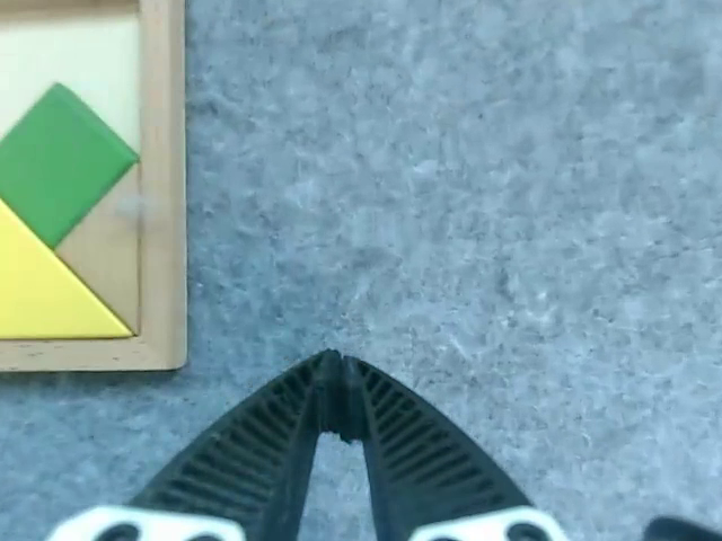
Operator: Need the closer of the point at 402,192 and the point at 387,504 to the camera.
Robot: the point at 387,504
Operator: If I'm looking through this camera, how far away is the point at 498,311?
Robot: 0.140 metres
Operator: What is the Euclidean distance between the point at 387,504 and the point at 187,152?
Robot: 0.115 metres
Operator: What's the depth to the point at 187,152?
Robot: 0.151 metres
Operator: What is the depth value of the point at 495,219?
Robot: 0.142 metres
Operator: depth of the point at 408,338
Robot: 0.141 metres
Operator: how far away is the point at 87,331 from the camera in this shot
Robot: 0.140 metres
